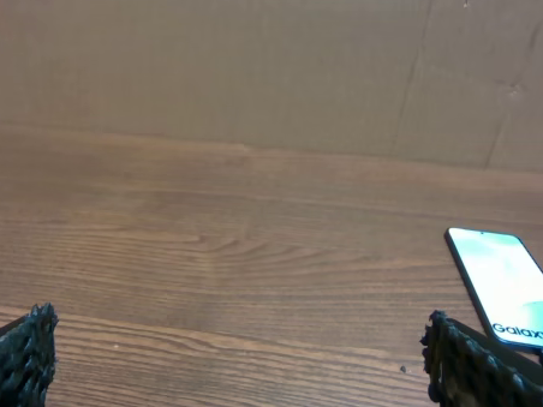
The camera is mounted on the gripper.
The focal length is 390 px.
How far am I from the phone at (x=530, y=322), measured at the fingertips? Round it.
32 centimeters.
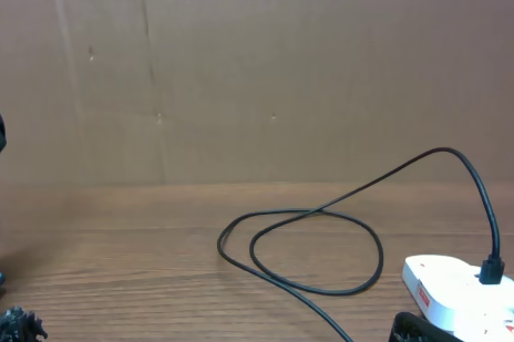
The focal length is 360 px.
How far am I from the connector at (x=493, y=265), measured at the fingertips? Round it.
28 centimeters.
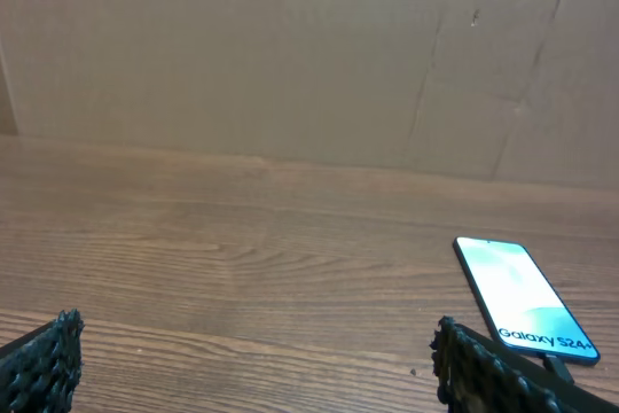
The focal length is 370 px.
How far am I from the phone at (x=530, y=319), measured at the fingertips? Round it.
33 centimeters.
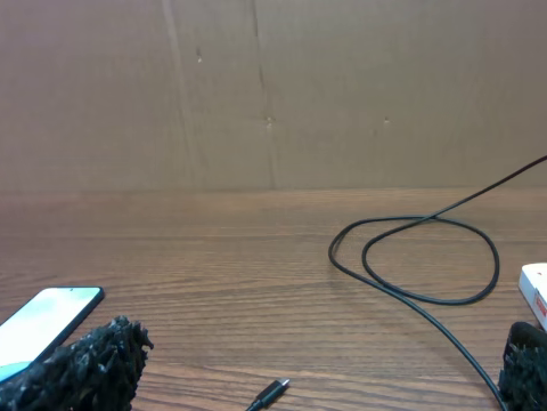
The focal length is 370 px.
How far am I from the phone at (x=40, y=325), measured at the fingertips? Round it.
40 centimeters.
